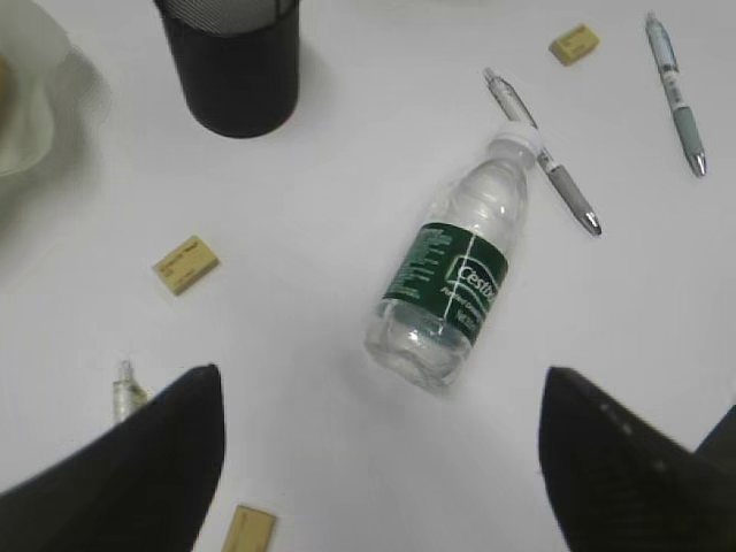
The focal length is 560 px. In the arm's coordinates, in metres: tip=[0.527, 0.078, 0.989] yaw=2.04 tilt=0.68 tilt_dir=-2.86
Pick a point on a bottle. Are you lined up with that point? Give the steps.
Bottle: at (452, 276)
Spot straight below the gripper: (322, 424)
Error right in the picture ≈ 0.063 m
Error up in the picture ≈ 0.073 m
Picture right, in the arm's axes = (cos(yaw), sin(yaw)) = (cos(2.04), sin(2.04)) = (-0.452, 0.892)
Picture up, in the arm's axes = (-sin(yaw), cos(yaw)) = (-0.892, -0.452)
Move = error right · picture right + error up · picture up = 0.063 · (-0.452, 0.892) + 0.073 · (-0.892, -0.452) = (-0.094, 0.023) m
Goal = tip + move = (0.527, 0.078) + (-0.094, 0.023) = (0.433, 0.101) m
Distance to move = √((-0.094)² + 0.023²) = 0.097 m
Lined up (within 0.02 m)? 0.097 ≥ 0.02, so no
